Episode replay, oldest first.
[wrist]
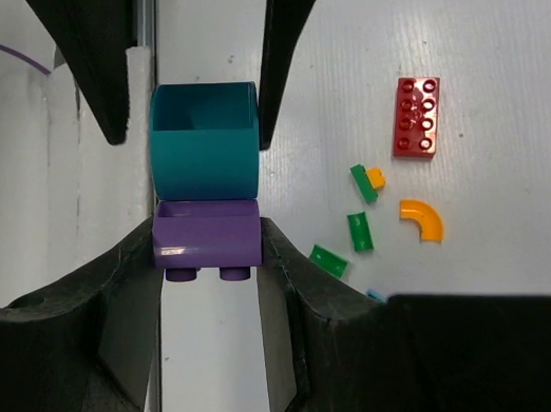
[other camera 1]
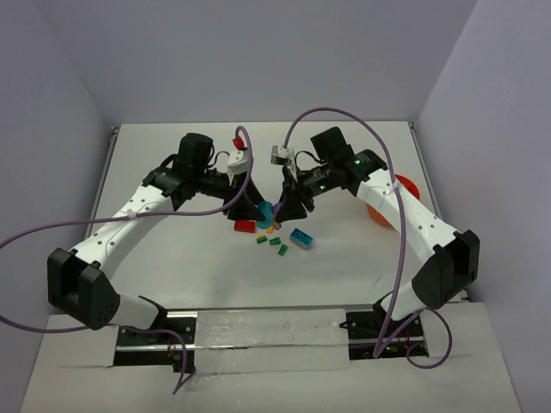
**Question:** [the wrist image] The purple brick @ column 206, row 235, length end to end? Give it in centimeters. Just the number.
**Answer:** 3.1

